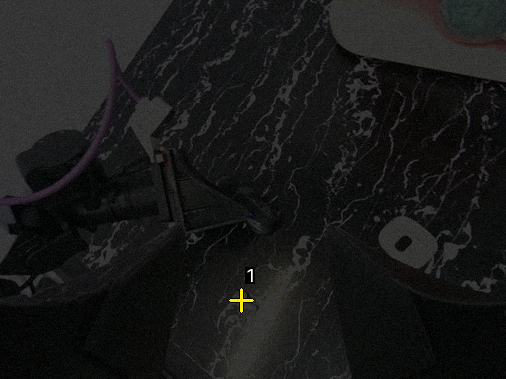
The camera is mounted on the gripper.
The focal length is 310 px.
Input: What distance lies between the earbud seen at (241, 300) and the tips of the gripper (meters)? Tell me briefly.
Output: 0.259 m away.
